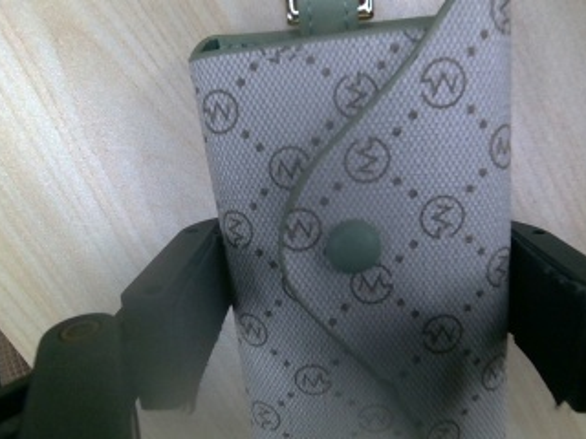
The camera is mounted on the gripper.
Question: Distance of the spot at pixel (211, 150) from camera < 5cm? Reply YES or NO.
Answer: NO

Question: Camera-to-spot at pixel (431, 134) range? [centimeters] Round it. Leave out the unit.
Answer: 7

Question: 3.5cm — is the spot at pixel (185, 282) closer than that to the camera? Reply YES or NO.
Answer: NO

